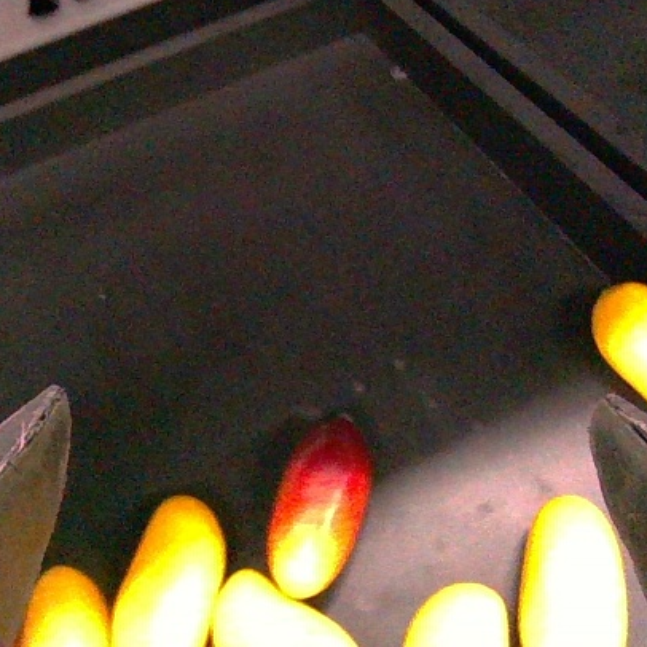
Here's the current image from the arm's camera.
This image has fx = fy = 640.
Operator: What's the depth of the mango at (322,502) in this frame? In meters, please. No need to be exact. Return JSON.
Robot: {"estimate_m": 0.41}
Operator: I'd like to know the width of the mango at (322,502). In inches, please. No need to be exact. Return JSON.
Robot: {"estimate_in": 2}
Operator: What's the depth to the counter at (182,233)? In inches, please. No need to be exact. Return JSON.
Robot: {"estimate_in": 25}
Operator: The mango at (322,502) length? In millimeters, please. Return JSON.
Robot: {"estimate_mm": 123}
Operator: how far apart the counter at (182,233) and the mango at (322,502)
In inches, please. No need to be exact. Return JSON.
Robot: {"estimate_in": 13}
